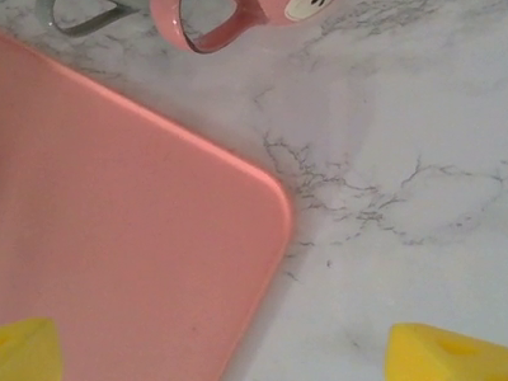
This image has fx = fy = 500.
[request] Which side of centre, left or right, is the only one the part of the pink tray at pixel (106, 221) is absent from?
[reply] right
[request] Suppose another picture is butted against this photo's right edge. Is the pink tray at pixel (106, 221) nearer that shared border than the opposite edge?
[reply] no
